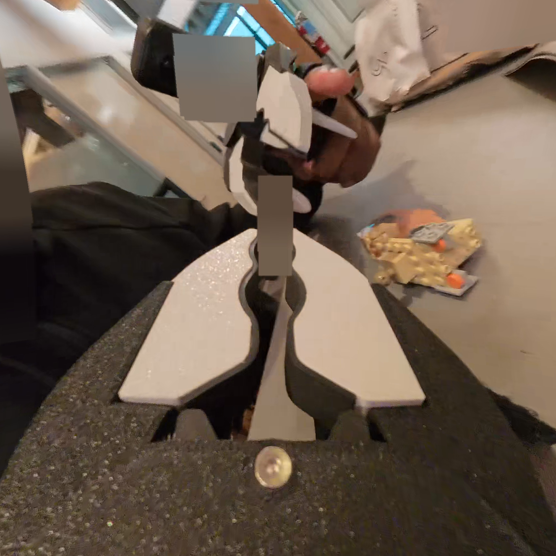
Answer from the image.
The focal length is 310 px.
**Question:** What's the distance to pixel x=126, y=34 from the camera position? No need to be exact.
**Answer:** About 317 cm from the camera.

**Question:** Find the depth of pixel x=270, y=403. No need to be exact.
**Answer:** About 25 cm.

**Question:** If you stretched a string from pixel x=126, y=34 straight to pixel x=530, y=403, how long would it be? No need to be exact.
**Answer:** About 446 cm.

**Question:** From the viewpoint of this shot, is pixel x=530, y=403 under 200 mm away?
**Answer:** Yes

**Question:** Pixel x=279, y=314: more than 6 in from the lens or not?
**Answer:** Yes

